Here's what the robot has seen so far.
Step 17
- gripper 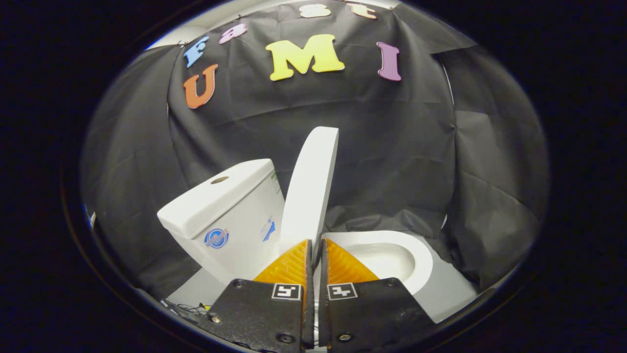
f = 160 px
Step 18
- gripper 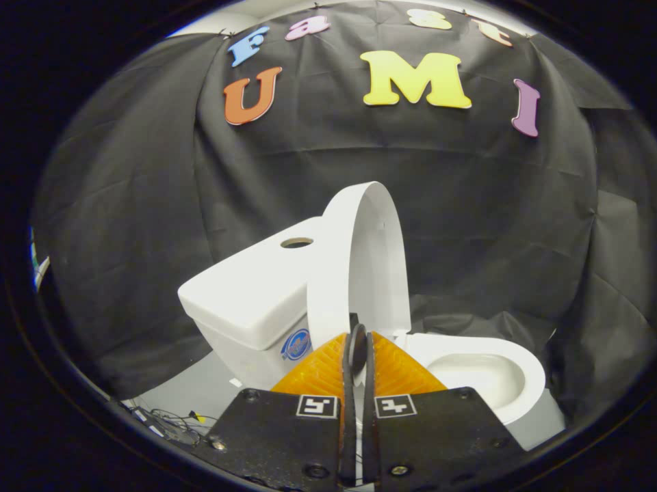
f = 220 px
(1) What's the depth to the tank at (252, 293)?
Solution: In this image, the depth of the tank at (252, 293) is roughly 18.0 centimeters.
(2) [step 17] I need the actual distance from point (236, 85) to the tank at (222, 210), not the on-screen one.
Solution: A string stretched from point (236, 85) to the tank at (222, 210) would measure 90.6 centimeters.
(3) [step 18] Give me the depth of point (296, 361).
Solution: Measured from the camera, point (296, 361) is 18.6 centimeters away.
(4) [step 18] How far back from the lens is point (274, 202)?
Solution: Point (274, 202) sits 98.3 centimeters from the camera.
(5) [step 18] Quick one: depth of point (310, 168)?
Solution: From where the picture was taken, point (310, 168) is about 87.0 centimeters away.
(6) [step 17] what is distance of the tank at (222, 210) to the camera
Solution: The tank at (222, 210) has a depth from the camera of 23.6 centimeters.
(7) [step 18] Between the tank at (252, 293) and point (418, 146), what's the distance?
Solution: The direct distance between the tank at (252, 293) and point (418, 146) works out to 79.9 centimeters.
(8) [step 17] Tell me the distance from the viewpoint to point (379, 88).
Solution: The camera is separated from point (379, 88) by 68.4 centimeters.
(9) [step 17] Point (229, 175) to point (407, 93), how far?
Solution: The distance separating point (229, 175) and point (407, 93) is roughly 98.2 centimeters.
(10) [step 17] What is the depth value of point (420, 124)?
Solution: Seen from the camera, point (420, 124) lies at a depth of 73.5 centimeters.
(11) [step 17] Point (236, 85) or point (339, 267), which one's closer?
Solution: Between point (236, 85) and point (339, 267), the nearer to the camera turns out to be point (339, 267).
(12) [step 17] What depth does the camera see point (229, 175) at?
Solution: By my estimate, point (229, 175) is 35.2 centimeters from the camera.
